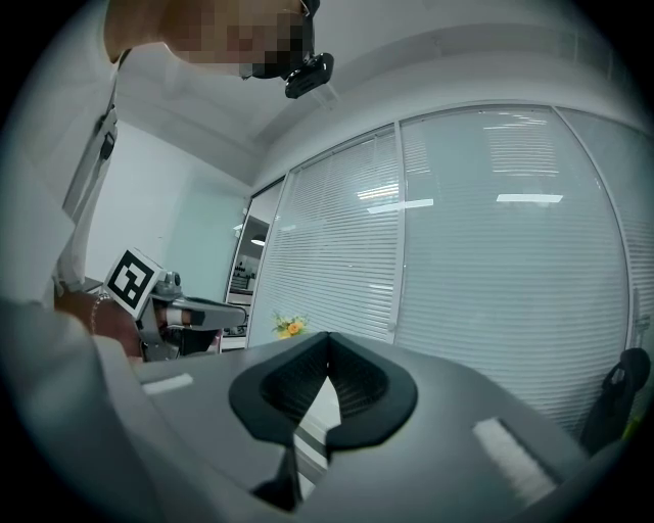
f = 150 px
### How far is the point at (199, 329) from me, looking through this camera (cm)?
Somewhere near 15.4 cm.

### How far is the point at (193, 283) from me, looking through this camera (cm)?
Somewhere near 155.9 cm.

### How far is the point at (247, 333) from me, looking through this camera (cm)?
Somewhere near 118.6 cm.

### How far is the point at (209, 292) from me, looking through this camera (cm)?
Somewhere near 170.1 cm.

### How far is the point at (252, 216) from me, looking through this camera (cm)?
Somewhere near 227.6 cm.

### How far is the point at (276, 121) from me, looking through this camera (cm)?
Somewhere near 187.0 cm.

